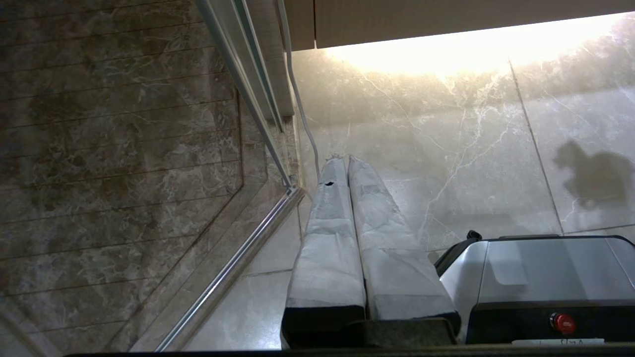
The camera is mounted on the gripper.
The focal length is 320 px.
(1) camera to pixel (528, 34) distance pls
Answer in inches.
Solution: The depth is 33.2 in.
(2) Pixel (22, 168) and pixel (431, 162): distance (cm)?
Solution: Estimated: 97.5 cm.
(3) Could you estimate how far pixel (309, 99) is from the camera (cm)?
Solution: The camera is 82.9 cm from pixel (309, 99).
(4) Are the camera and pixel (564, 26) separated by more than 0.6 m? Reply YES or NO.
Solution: YES
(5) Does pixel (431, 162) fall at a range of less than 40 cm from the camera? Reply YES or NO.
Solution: NO
